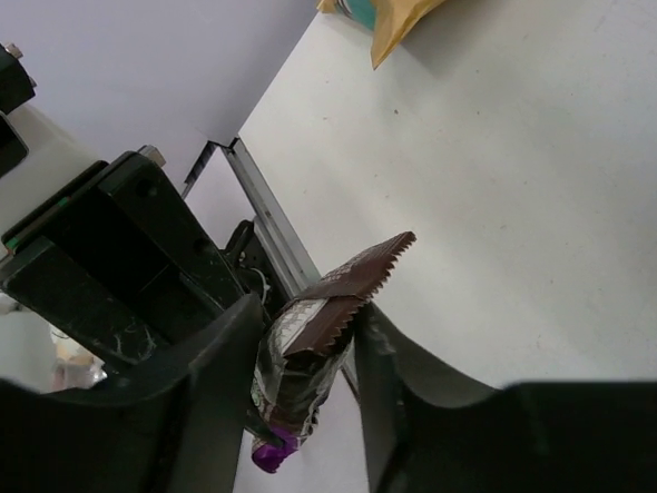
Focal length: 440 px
> Estimate depth: point (165, 447). [cm]
6.1 cm
> Estimate depth: point (223, 492). [cm]
9.4 cm
> Estimate depth: point (470, 79). [cm]
46.5 cm
> Estimate depth: point (653, 125). [cm]
34.7 cm
> Estimate depth: point (479, 79). [cm]
45.8 cm
> Estimate depth: point (217, 446). [cm]
8.9 cm
> what is distance of point (362, 275) to the camera
[cm]
13.4 cm
